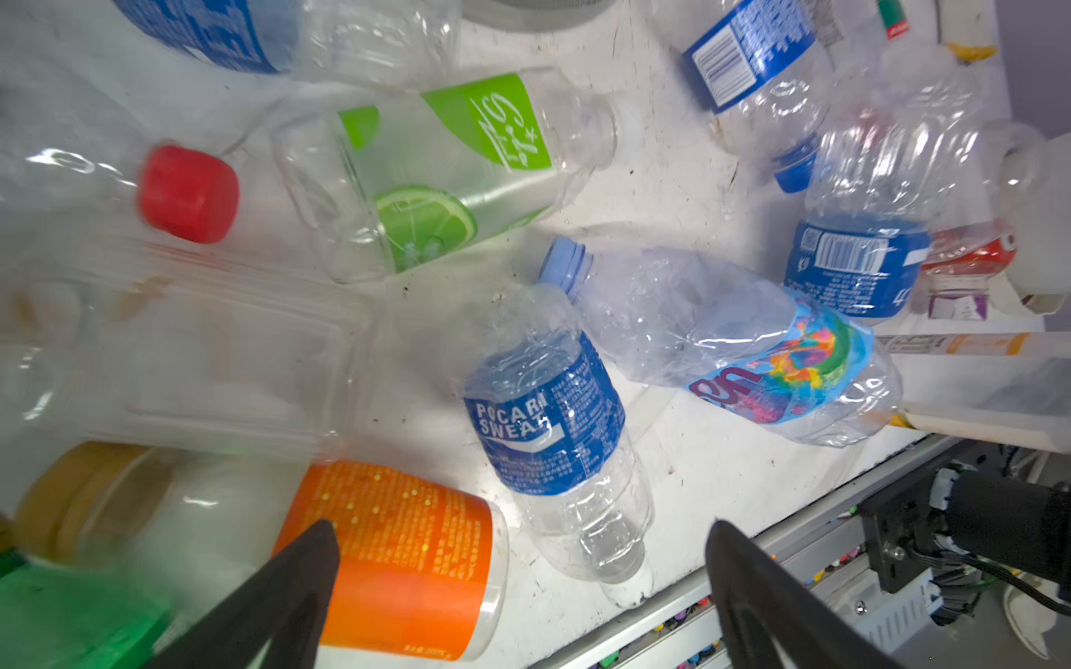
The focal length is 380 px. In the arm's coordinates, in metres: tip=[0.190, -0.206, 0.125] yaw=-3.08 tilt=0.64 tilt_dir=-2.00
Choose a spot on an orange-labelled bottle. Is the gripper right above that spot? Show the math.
Orange-labelled bottle: at (399, 556)
Going straight down, the gripper lands at: (451, 452)
Error right in the image ≈ -0.026 m
Error up in the image ≈ -0.022 m
Image right, in the arm's axes = (cos(yaw), sin(yaw)) = (cos(-3.08), sin(-3.08)) = (-0.998, -0.062)
Image up, in the arm's axes = (-sin(yaw), cos(yaw)) = (0.062, -0.998)
Move = error right × image right + error up × image up = -0.026 × (-0.998, -0.062) + (-0.022) × (0.062, -0.998) = (0.025, 0.024) m
New position = tip + move = (0.190, -0.206) + (0.025, 0.024) = (0.215, -0.182) m
Distance to move = √(0.025² + 0.024²) = 0.035 m
Lined up (within 0.02 m)? 0.035 ≥ 0.02, so no
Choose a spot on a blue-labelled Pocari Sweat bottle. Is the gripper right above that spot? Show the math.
Blue-labelled Pocari Sweat bottle: at (544, 417)
Going straight down, the gripper lands at: (451, 452)
Error right in the image ≈ 0.026 m
Error up in the image ≈ 0.023 m
Image right, in the arm's axes = (cos(yaw), sin(yaw)) = (cos(-3.08), sin(-3.08)) = (-0.998, -0.062)
Image up, in the arm's axes = (-sin(yaw), cos(yaw)) = (0.062, -0.998)
Move = error right × image right + error up × image up = 0.026 × (-0.998, -0.062) + 0.023 × (0.062, -0.998) = (-0.025, -0.025) m
New position = tip + move = (0.190, -0.206) + (-0.025, -0.025) = (0.165, -0.231) m
Distance to move = √((-0.025)² + (-0.025)²) = 0.035 m
Lined up (within 0.02 m)? 0.035 ≥ 0.02, so no
